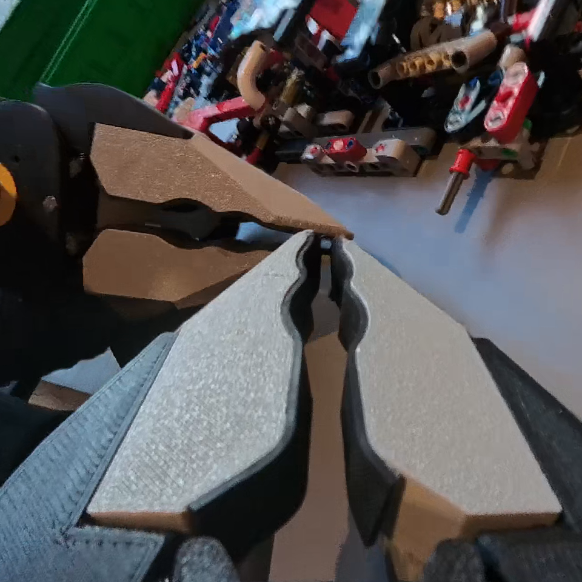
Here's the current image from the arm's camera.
The spot at pixel (196, 146) is how far from the camera? Don't use digits.
Answer: one hundred sixty-eight millimetres
Tell me which of the spot at pixel (162, 168) and the spot at pixel (110, 542) is more distant from the lens.
Answer: the spot at pixel (162, 168)
Depth of the spot at pixel (167, 548) from the viewer? Don't use digits.
Answer: sixty-two millimetres
Which of the spot at pixel (19, 422) and the spot at pixel (458, 390) is at the greater distance from the camera?
Answer: the spot at pixel (19, 422)
Report the depth value at the spot at pixel (434, 77). Don't use digits.
Answer: one hundred ninety-three millimetres
